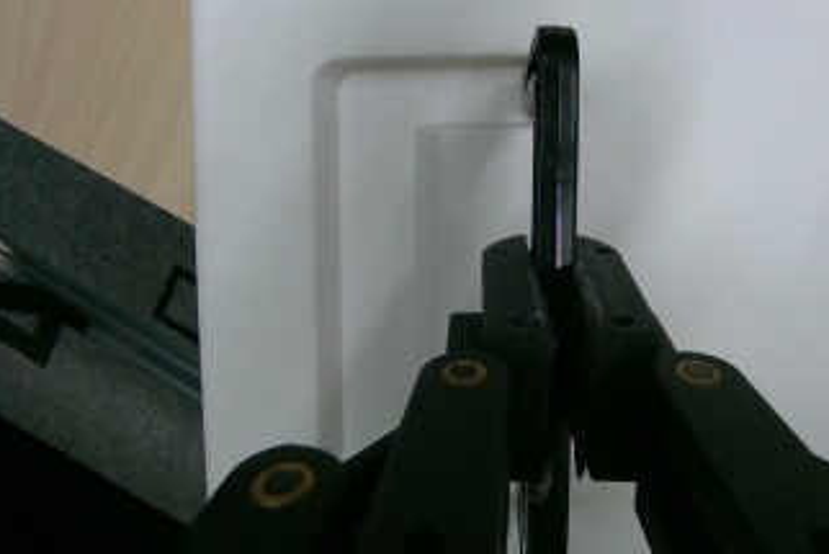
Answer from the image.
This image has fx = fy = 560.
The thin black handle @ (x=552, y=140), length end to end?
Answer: 4.2 cm
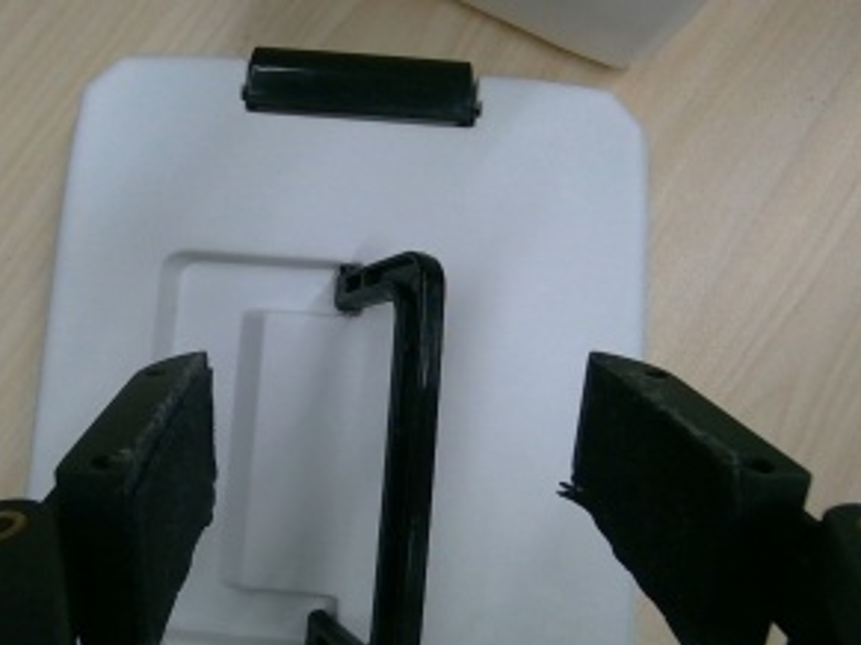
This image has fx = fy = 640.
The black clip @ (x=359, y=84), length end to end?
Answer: 6.9 cm
